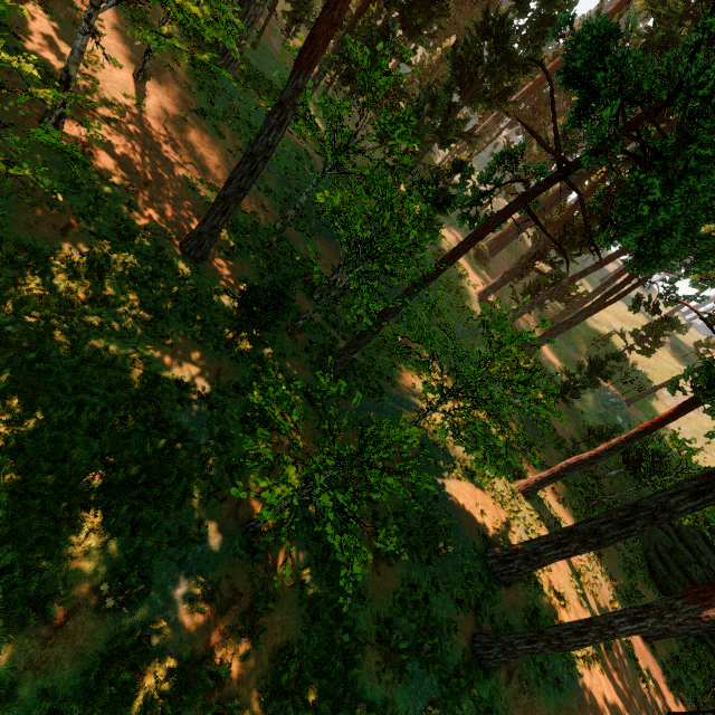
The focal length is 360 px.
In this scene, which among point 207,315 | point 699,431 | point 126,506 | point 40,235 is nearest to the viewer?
point 126,506

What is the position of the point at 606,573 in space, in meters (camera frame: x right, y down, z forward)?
(13.37, 11.63, 19.23)

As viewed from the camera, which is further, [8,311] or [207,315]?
[207,315]

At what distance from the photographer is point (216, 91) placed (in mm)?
21750

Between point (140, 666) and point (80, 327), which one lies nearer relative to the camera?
point (140, 666)

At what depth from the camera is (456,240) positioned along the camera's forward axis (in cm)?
4122

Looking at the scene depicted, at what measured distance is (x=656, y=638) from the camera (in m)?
17.8

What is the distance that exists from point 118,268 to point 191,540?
8308 millimetres

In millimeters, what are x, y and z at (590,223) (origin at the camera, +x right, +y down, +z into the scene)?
(20341, -11658, 31219)

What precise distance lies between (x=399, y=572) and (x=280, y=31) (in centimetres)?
5732

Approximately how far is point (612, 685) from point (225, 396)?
710 inches

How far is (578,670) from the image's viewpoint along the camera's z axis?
12688mm

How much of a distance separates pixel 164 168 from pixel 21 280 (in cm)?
925

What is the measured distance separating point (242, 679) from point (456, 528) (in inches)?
364

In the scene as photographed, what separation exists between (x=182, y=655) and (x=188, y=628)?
410 millimetres

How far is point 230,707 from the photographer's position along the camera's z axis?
6734mm

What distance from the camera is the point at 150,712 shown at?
5.91m

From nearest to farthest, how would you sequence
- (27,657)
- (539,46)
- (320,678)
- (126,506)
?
(27,657)
(126,506)
(320,678)
(539,46)

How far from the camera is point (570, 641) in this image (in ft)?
30.8

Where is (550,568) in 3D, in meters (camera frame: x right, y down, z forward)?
(8.28, 9.05, 15.36)

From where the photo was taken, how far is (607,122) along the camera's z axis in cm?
870

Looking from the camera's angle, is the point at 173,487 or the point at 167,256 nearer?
the point at 173,487

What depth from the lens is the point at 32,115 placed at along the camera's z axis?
458 inches
